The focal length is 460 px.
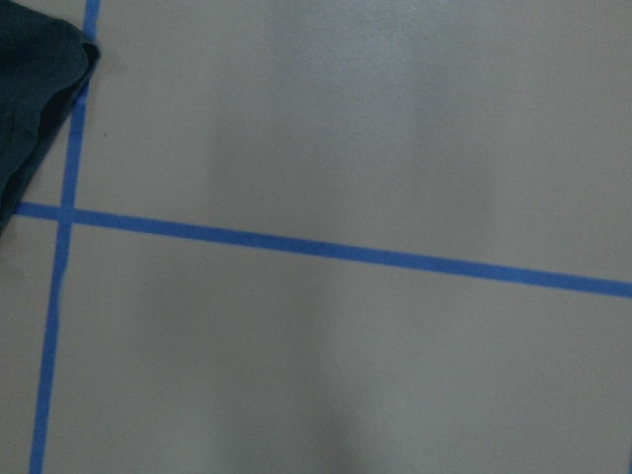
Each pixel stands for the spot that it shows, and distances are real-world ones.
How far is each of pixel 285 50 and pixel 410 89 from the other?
0.087m

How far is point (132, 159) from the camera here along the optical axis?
0.313 m

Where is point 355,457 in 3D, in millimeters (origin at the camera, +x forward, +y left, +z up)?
(310, -26, -151)

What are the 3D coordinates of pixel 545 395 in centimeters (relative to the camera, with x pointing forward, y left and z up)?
(30.5, -15.3, -10.7)

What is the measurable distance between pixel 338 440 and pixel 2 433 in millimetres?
236

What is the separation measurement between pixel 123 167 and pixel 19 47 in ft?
0.350

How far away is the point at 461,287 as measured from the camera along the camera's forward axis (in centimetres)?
30.5

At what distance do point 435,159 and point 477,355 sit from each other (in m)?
0.134

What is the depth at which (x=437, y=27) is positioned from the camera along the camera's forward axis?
30.3 centimetres

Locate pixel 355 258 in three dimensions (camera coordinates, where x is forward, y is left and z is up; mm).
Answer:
(307, -26, -15)

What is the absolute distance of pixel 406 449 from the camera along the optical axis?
309 mm

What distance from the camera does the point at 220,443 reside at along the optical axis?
0.313 meters

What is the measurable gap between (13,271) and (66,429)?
11.6cm

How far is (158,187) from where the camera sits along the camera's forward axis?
12.29 inches

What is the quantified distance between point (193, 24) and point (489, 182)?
226 mm

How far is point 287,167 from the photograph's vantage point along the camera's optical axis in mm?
308

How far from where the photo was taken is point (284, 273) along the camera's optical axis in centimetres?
30.9

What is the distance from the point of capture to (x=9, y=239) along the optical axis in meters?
0.317
